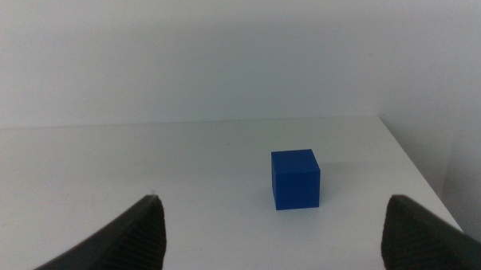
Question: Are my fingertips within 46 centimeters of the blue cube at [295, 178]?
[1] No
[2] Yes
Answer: 2

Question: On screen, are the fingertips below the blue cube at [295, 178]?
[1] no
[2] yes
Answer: 2

